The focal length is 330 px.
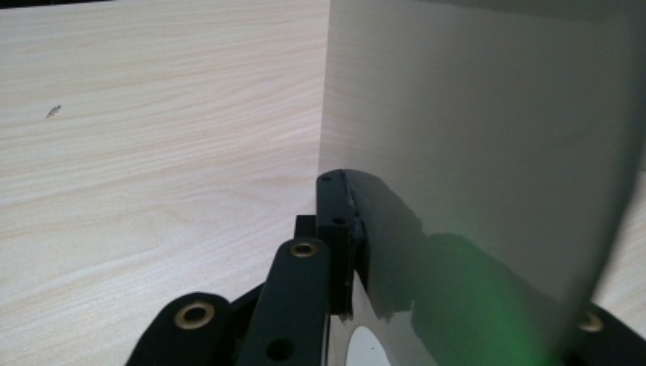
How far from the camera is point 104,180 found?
211 millimetres

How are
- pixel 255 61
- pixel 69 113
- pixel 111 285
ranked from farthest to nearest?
pixel 255 61 > pixel 69 113 > pixel 111 285

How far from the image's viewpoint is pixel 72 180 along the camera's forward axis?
0.209 m

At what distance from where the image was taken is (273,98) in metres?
0.283

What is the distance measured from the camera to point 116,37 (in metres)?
0.335

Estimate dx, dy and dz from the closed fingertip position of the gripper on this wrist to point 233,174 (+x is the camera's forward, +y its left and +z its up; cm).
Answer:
(10.8, 6.9, 1.3)

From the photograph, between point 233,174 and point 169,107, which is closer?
point 233,174

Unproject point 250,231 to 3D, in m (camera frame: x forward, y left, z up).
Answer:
(0.193, 0.042, -0.028)

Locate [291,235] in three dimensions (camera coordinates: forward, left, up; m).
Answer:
(0.193, 0.018, -0.030)

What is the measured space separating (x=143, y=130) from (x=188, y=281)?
0.434 ft

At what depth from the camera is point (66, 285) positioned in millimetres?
164

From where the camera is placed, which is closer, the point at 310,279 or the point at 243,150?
the point at 310,279

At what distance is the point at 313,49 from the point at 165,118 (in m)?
0.169

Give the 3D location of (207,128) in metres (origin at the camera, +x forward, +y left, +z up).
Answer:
(0.251, 0.087, 0.041)

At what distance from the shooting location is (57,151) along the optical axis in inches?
8.84

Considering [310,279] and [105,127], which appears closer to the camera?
[310,279]

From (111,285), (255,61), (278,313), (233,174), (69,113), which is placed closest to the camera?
(278,313)

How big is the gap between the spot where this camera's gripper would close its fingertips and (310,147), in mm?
138

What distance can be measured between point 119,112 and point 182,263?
0.497 ft

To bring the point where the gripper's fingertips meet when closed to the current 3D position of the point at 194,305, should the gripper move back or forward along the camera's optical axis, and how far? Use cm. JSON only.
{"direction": "back", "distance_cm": 5.3}

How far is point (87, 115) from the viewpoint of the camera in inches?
9.93

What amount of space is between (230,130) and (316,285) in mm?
208

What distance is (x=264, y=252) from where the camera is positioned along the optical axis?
185mm

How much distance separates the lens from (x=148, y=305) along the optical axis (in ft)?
0.527

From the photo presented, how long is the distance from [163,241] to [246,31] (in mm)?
269

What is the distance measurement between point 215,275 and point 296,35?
0.940 ft

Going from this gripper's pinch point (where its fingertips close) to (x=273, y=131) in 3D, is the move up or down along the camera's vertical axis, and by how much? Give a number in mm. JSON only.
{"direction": "up", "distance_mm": 47}
